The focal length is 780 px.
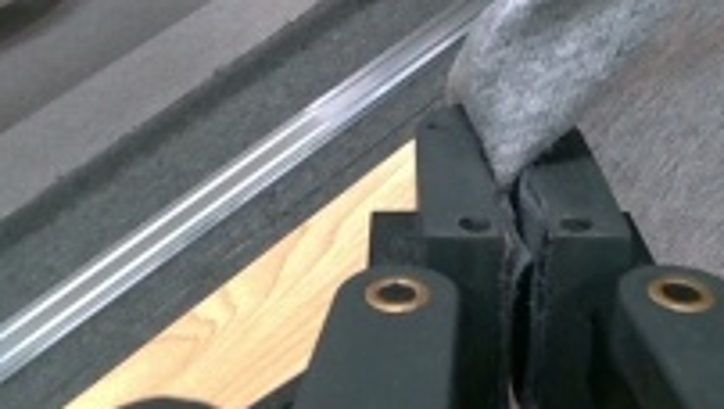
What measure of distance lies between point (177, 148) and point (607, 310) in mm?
1334

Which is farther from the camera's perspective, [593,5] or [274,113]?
[274,113]

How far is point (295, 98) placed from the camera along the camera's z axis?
53.91 inches

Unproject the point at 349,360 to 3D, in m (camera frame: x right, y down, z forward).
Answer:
(-0.001, 0.012, 0.064)

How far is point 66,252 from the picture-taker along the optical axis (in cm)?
128.7

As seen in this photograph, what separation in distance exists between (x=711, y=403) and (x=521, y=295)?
0.03 metres

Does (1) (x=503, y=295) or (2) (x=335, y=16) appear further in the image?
(2) (x=335, y=16)

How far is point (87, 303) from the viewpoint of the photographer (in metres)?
1.22

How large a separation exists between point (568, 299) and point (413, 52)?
4.363 feet

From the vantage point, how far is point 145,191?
1.32 m

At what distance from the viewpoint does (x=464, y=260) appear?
0.271 ft

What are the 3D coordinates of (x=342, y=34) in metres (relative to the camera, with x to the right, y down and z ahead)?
(-0.035, -0.321, 1.444)

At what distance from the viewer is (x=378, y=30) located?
1428 millimetres

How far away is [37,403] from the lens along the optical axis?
1151 millimetres

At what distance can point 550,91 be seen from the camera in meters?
0.10

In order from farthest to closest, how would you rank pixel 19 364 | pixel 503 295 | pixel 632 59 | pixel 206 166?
pixel 206 166
pixel 19 364
pixel 632 59
pixel 503 295

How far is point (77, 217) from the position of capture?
1325 mm

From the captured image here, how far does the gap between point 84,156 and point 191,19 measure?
0.36m

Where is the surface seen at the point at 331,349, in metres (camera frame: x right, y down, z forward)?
(-0.002, 0.012, 0.066)

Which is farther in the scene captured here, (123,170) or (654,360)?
(123,170)

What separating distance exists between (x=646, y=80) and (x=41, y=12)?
176.9 cm

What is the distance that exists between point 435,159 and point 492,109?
0.41 inches

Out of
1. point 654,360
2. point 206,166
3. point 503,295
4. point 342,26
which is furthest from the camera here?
point 342,26
